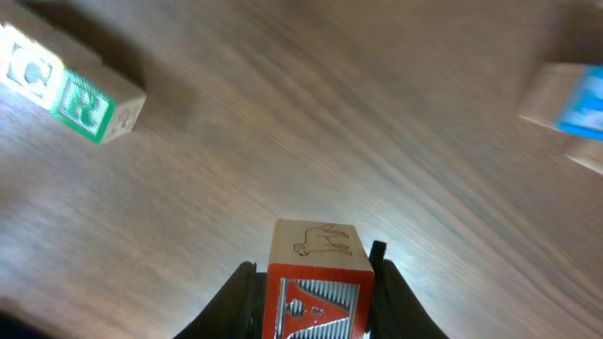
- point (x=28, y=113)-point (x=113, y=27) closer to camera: point (x=113, y=27)
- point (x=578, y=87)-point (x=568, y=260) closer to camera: point (x=578, y=87)
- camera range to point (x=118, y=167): 20.5 centimetres
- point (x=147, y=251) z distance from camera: 23.2 centimetres
